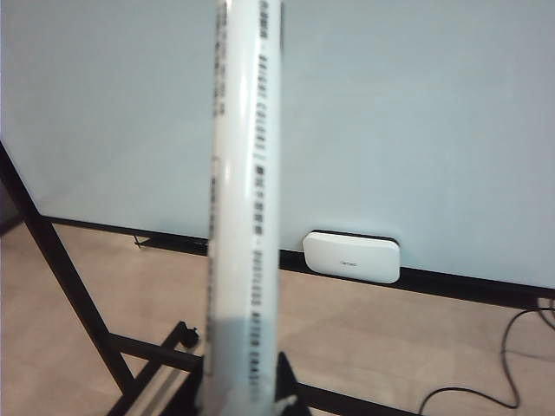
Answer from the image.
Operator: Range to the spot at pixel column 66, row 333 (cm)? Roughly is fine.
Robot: 151 centimetres.
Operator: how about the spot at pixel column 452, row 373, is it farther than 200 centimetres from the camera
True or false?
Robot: False.
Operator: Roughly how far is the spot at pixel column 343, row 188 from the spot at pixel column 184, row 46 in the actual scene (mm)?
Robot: 264 millimetres.
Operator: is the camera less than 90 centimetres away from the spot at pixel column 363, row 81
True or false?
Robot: True.
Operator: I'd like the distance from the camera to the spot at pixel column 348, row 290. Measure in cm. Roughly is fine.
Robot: 146 centimetres.
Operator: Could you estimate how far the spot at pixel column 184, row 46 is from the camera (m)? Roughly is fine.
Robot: 0.49 metres.
